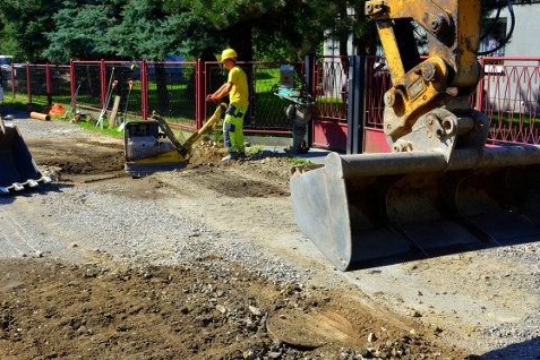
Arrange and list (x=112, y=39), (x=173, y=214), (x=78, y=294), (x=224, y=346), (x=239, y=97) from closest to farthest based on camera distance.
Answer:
(x=224, y=346)
(x=78, y=294)
(x=173, y=214)
(x=239, y=97)
(x=112, y=39)

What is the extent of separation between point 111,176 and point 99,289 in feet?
19.7

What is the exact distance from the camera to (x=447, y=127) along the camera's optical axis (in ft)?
15.8

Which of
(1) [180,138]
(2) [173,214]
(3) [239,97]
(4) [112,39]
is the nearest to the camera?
(2) [173,214]

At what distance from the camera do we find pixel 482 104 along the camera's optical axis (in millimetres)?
11471

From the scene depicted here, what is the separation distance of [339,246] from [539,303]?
7.71ft

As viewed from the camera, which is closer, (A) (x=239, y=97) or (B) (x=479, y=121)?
(B) (x=479, y=121)

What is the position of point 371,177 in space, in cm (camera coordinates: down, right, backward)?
(-2, 68, -478)

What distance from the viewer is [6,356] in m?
4.74

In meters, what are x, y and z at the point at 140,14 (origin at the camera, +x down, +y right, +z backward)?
(-4.22, -3.29, -18.21)

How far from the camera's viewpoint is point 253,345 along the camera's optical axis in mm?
4923

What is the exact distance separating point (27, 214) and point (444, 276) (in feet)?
17.3

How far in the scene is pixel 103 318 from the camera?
5.34 metres

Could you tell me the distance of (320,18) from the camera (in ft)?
44.2

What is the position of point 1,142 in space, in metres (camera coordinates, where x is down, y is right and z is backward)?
(-0.59, -4.13, -10.88)

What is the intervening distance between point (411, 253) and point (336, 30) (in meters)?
9.62

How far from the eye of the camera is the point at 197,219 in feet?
28.5

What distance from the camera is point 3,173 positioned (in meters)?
10.7

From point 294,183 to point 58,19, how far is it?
2127 cm

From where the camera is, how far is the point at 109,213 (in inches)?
354

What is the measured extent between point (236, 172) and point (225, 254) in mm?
4834

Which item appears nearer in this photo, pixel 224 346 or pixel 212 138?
pixel 224 346

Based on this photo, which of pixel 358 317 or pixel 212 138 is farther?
pixel 212 138
